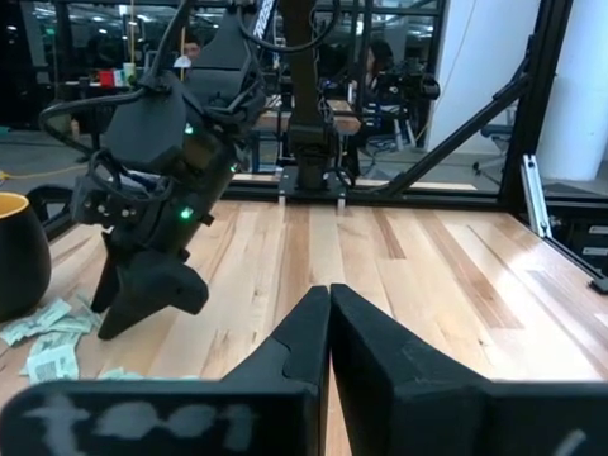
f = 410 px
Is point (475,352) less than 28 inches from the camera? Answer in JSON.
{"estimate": true}
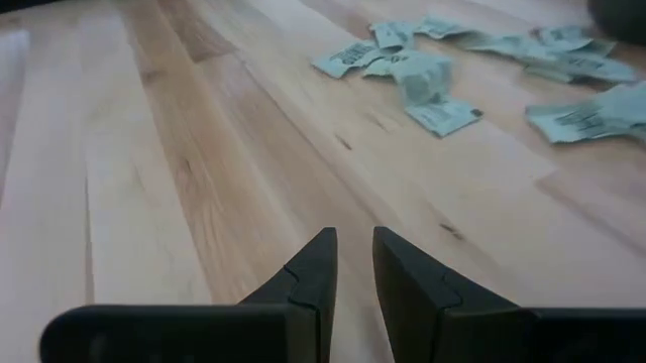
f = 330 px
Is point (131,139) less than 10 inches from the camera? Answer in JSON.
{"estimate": true}
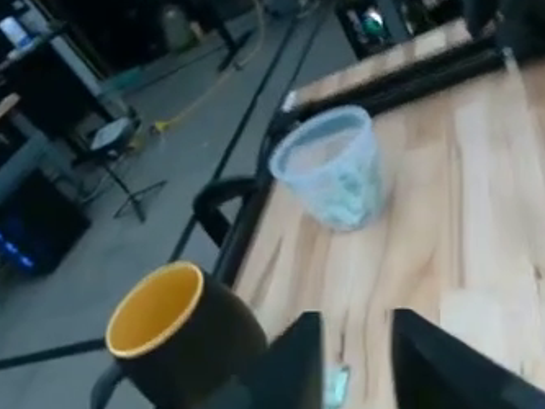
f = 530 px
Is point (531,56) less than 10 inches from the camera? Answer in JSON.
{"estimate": false}
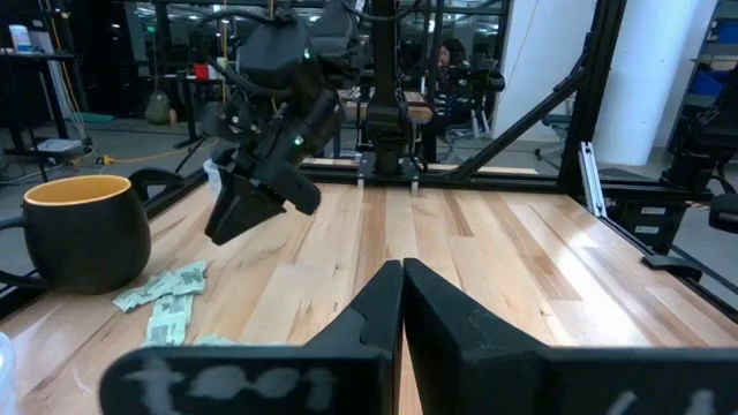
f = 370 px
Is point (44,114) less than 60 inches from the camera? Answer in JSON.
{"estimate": false}
